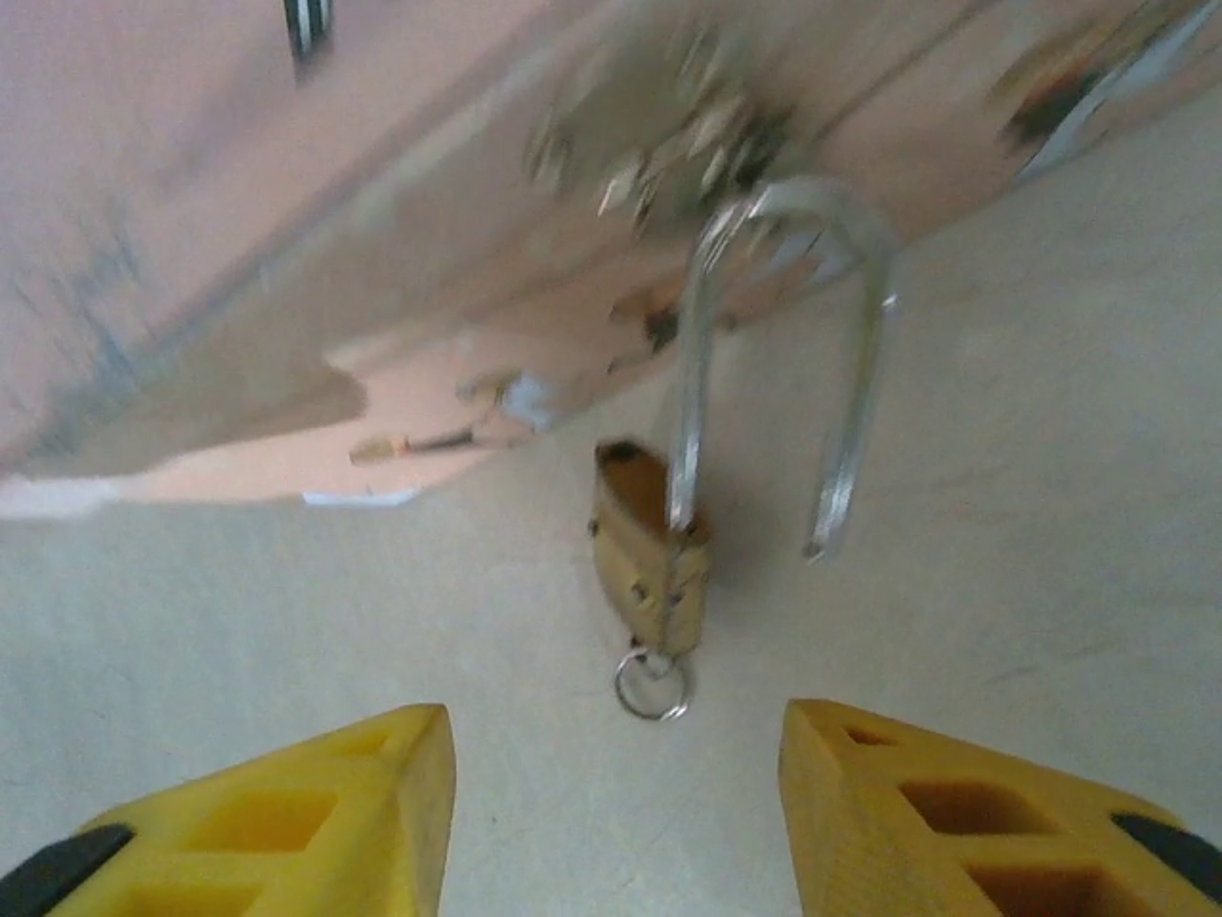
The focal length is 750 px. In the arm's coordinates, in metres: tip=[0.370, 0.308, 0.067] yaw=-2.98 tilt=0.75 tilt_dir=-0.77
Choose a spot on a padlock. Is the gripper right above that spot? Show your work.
Padlock: at (650, 554)
Where the gripper would land: (751, 680)
Offset right in the picture ≈ -0.006 m
Offset up in the picture ≈ 0.023 m
Picture right, in the arm's axes = (cos(yaw), sin(yaw)) = (cos(-2.98), sin(-2.98)) = (-0.987, -0.161)
Picture up, in the arm's axes = (-sin(yaw), cos(yaw)) = (0.161, -0.987)
Move = offset right × picture right + offset up × picture up = -0.006 × (-0.987, -0.161) + 0.023 × (0.161, -0.987) = (0.010, -0.022) m
Target = tip + move = (0.370, 0.308) + (0.010, -0.022) = (0.380, 0.286) m
Length of the move = √(0.010² + (-0.022)²) = 0.024 m
Lined up (within 0.02 m)? 0.024 ≥ 0.02, so no
